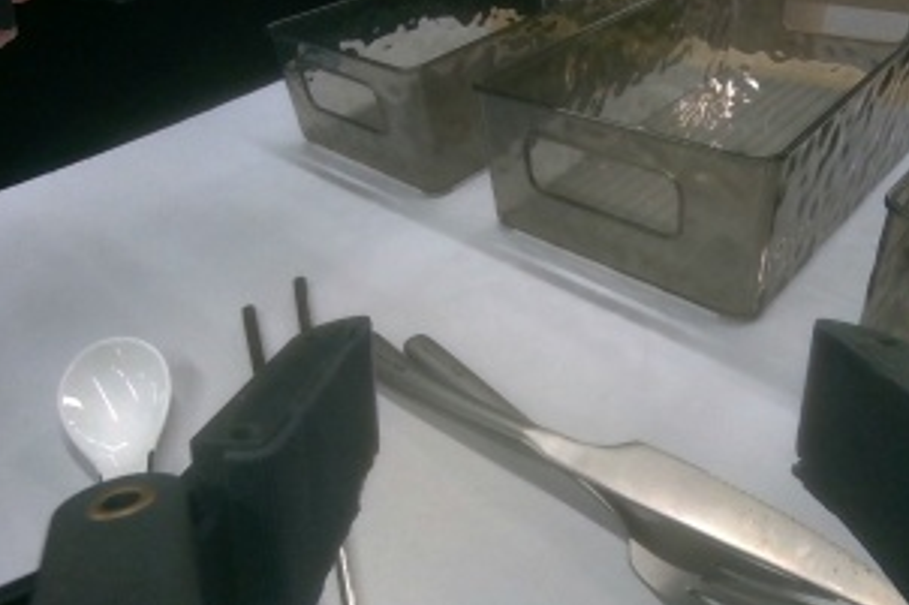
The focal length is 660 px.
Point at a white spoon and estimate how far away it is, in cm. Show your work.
Location: (115, 383)
Endpoints: (58, 407), (167, 407)
Size in pixels = 167 − 58 = 109 px
Real size ≈ 4.2 cm
Distance = focal length × real size ÷ size in pixels = 660 × 4.2 ÷ 109 = 25.4 cm
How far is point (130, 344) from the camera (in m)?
0.277
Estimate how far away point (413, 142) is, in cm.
36.7
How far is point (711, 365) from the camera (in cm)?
26.0
